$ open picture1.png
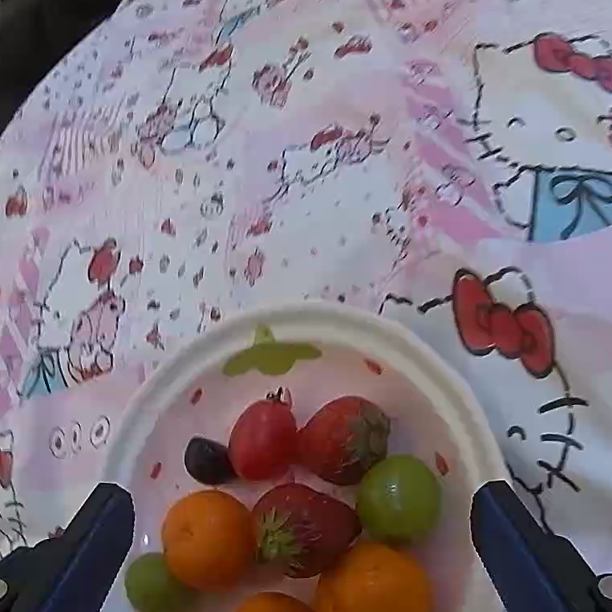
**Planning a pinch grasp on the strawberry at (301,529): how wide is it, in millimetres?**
34

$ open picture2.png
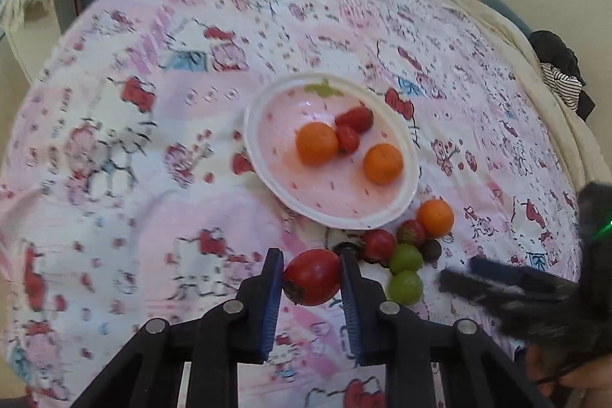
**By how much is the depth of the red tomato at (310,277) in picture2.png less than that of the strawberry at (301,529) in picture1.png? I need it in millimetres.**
42

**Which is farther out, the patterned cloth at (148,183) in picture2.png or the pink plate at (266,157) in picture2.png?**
pink plate

